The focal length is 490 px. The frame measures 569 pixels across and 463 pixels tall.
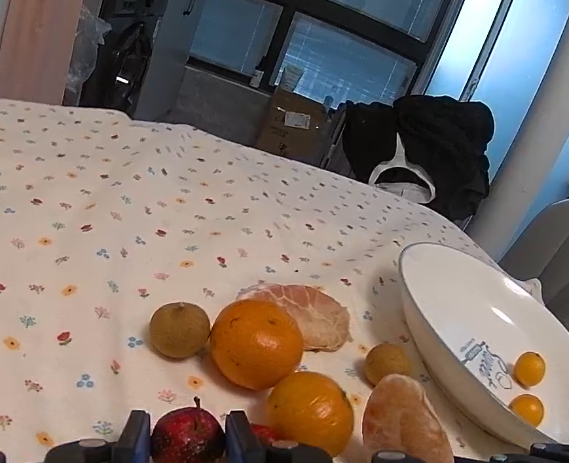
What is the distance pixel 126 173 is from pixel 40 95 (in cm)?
94.2

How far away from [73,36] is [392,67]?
1993 millimetres

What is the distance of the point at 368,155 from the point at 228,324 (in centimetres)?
108.4

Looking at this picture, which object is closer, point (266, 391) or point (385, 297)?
point (266, 391)

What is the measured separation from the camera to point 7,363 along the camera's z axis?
0.169 m

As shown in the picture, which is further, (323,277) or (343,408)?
(323,277)

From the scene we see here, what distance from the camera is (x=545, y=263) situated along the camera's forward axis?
1.173m

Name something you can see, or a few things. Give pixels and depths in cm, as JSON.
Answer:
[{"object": "small red fruit", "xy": [187, 443], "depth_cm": 12.7}]

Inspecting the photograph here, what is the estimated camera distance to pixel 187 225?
1.076ft

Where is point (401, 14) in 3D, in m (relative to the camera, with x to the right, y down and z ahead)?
(0.698, -1.231, 2.528)

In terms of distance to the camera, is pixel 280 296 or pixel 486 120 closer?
pixel 280 296

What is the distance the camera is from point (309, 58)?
8.894 feet

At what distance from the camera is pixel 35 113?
408mm

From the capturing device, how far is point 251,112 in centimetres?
271.2

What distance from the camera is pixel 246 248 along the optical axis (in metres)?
0.324

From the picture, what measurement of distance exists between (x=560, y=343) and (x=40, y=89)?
1.197 m

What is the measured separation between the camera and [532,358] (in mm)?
324

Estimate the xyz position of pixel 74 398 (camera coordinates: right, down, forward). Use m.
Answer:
(-0.082, 0.065, 0.170)
